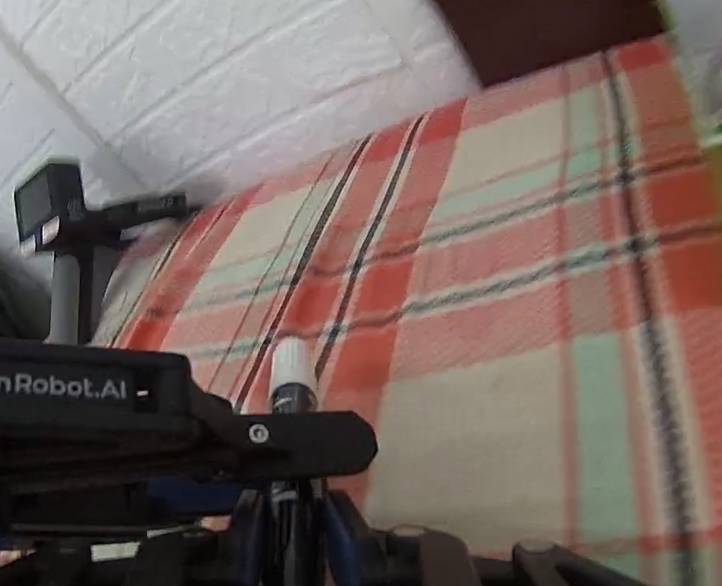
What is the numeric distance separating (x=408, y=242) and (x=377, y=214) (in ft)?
0.168

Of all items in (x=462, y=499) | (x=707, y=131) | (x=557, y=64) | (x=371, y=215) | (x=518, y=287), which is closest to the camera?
(x=707, y=131)

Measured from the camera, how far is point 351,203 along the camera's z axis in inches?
14.86

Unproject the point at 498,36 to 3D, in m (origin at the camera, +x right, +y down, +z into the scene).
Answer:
(0.101, -0.186, 0.385)

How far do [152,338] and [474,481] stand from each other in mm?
284

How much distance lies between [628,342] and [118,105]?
1.677ft

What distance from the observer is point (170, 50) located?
18.43 inches

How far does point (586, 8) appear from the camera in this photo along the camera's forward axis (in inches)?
13.66

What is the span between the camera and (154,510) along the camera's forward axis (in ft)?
0.538

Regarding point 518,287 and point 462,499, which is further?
point 518,287

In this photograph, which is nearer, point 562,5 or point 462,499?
point 462,499

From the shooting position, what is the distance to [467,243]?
0.896 ft

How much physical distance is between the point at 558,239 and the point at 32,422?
21.1 centimetres

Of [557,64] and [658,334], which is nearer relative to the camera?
[658,334]

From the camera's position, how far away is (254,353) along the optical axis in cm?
30.5

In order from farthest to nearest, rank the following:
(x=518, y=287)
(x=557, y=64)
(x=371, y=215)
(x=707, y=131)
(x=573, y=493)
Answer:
(x=557, y=64) > (x=371, y=215) > (x=518, y=287) > (x=573, y=493) > (x=707, y=131)

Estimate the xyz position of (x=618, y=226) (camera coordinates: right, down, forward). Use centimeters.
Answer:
(10.5, -2.9, 22.1)

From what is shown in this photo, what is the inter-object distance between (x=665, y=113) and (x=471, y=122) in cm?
14.3

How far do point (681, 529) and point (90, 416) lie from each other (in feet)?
0.463

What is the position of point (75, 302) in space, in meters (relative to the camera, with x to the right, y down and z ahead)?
(-0.255, 0.004, 0.481)

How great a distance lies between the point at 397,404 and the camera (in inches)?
8.77

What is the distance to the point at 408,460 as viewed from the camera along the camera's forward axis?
0.651 ft

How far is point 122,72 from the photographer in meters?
0.492
